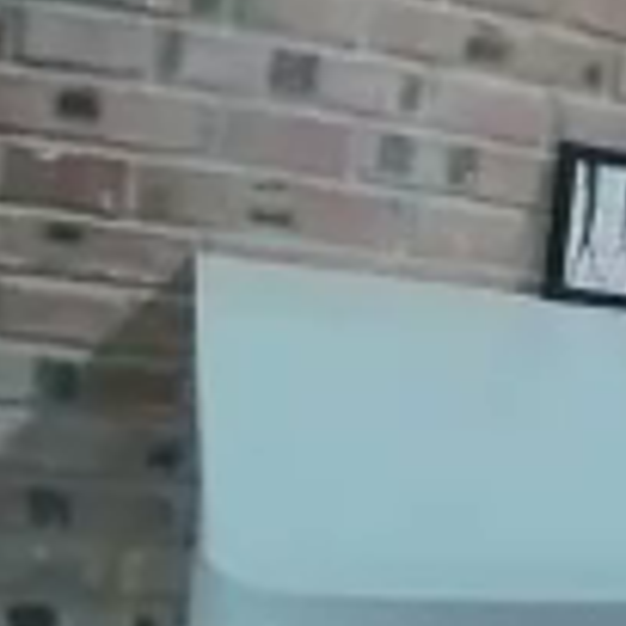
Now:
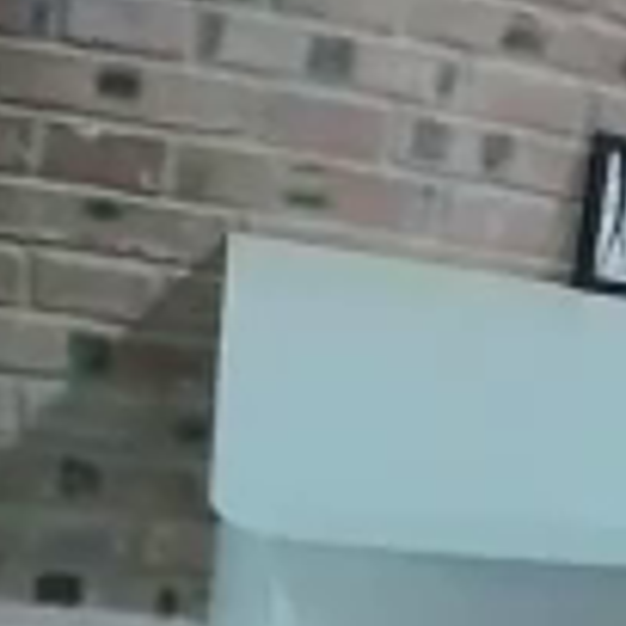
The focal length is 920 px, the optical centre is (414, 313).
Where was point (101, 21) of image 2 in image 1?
[58, 41]
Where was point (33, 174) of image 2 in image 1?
out of view
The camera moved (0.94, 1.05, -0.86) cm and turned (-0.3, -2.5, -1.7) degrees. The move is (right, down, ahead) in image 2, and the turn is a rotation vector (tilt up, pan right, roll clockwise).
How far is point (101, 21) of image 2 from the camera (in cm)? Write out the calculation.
In image 1: (58, 41)
Lens distortion: too large to triangulate
Depth: about 75.9 cm
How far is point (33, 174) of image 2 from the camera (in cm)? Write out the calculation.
In image 1: out of view, so can't triangulate
Depth: about 77.3 cm
